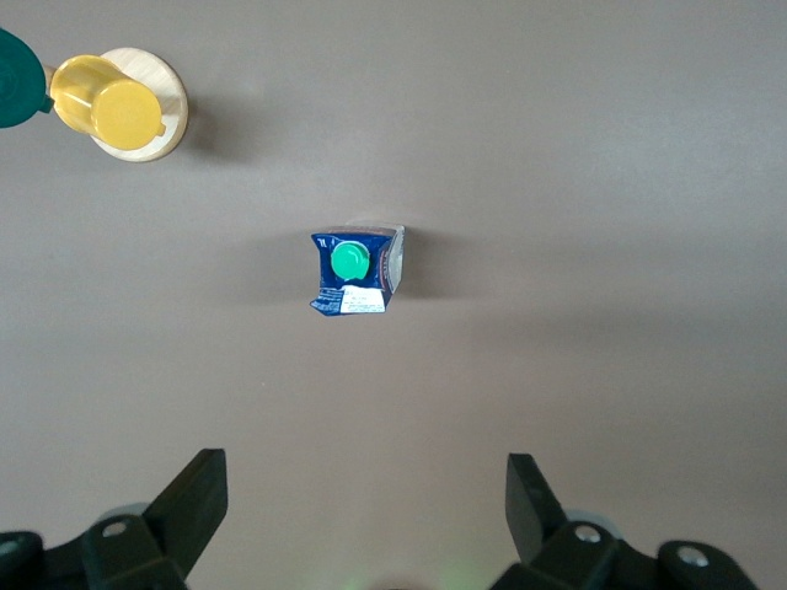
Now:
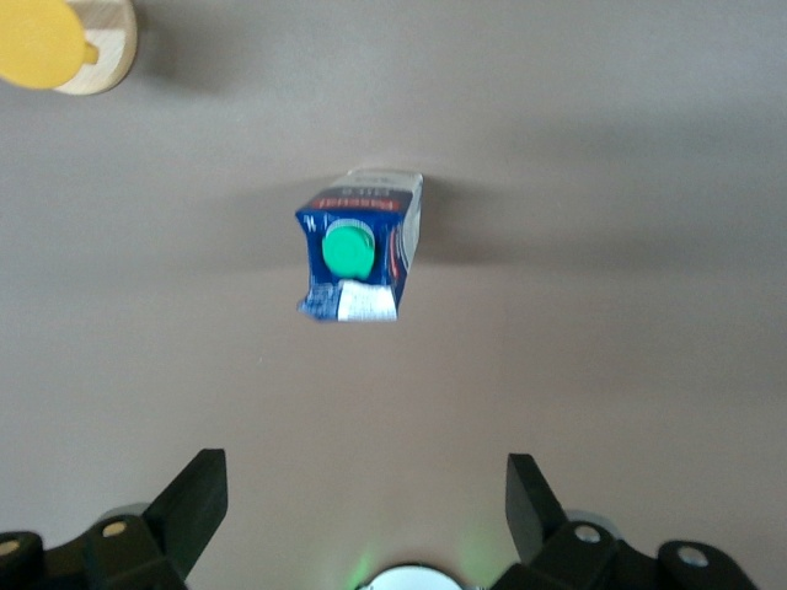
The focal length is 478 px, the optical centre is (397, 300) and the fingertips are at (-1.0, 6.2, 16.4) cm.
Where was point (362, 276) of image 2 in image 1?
[360, 279]
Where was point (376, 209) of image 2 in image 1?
[371, 234]
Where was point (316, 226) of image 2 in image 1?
[326, 245]
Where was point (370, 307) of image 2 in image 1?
[365, 304]
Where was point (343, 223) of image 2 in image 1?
[346, 242]
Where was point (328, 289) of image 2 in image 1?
[334, 292]
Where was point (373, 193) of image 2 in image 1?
[367, 228]
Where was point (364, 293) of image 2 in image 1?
[361, 294]
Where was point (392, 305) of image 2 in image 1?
[382, 303]
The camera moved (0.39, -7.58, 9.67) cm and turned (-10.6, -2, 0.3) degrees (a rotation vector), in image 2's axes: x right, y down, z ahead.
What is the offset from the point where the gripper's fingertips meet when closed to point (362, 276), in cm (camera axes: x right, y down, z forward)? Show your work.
Match in image 1: (360, 279)
Lens distortion: small
With the camera's turn undone = (360, 279) rotated by (10.6, 2, -0.3) degrees = (376, 189)
Parallax in y = 189 - 276 = -87 px
Pixels from centre = 189 - 300 = -111 px
Depth = (focal length × move down - pixels from centre × move ahead) / parallax = (478 × (-7.58) - (-111) × 9.67) / (-87) = (-3623.24 - (-1073.37)) / (-87) = -2549.87 / (-87) = 29.3 cm
Right of the camera = (x - centre x) × depth / focal length = (362 - 397) × 29.3 / 478 = -2.1 cm
Down from the camera = (y - centre y) × depth / focal length = (276 - 300) × 29.3 / 478 = -1.5 cm
From the fingertips = (right, down, depth) - fingertips = (-2.1, -1.5, 29.3) - (-1.0, 6.2, 16.4) = (-1.1, -7.7, 12.9) cm
Between the fingers? no
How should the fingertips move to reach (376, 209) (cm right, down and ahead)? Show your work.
Match in image 1: (371, 234)
Lens distortion: small
With the camera's turn undone = (371, 234) rotated by (10.6, 2, -0.3) degrees = (386, 141)
Parallax in y = 141 - 209 = -68 px
Pixels from centre = 141 - 300 = -159 px
Depth = (focal length × move down - pixels from centre × move ahead) / parallax = (478 × (-7.58) - (-159) × 9.67) / (-68) = (-3623.24 - (-1537.53)) / (-68) = -2085.71 / (-68) = 30.7 cm
Right of the camera = (x - centre x) × depth / focal length = (376 - 397) × 30.7 / 478 = -1.3 cm
Down from the camera = (y - centre y) × depth / focal length = (209 - 300) × 30.7 / 478 = -5.8 cm
From the fingertips = (right, down, depth) - fingertips = (-1.3, -5.8, 30.7) - (-1.0, 6.2, 16.4) = (-0.3, -12.0, 14.3) cm
Between the fingers? no
